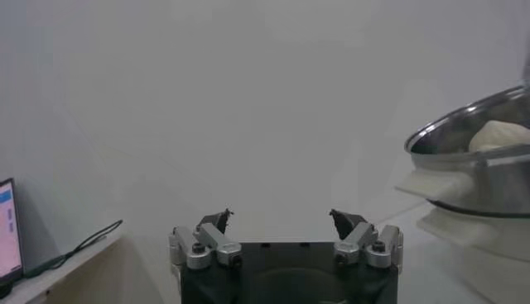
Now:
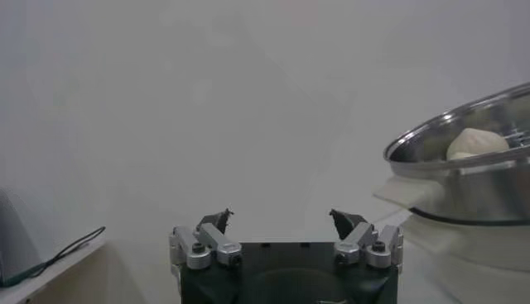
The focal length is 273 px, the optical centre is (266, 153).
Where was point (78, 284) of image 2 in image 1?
[96, 276]
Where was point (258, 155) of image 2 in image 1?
[273, 150]
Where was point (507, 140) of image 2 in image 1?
out of view
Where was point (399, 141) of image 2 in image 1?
[420, 134]
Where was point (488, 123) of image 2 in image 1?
[513, 115]
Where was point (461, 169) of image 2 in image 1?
[488, 161]
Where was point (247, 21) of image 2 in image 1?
[262, 14]
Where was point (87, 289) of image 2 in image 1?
[104, 281]
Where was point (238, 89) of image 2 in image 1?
[253, 83]
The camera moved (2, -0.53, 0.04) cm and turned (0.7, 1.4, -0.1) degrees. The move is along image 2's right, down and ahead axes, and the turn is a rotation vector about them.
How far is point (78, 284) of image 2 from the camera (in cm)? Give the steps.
In image 1: (96, 276)
Lens distortion: small
Without the rotation = (96, 276) rotated by (-0.7, -1.4, 0.1) degrees = (85, 282)
Disparity in x = 85 - 78 = 7 px, too small to triangulate
Depth by eye ≈ 75.2 cm
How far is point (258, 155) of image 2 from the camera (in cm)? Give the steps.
In image 1: (273, 150)
Lens distortion: small
Without the rotation = (273, 150) rotated by (-0.7, -1.4, 0.1) degrees = (266, 153)
Disparity in x = 266 - 258 = 8 px, too small to triangulate
Depth by eye ≈ 68.1 cm
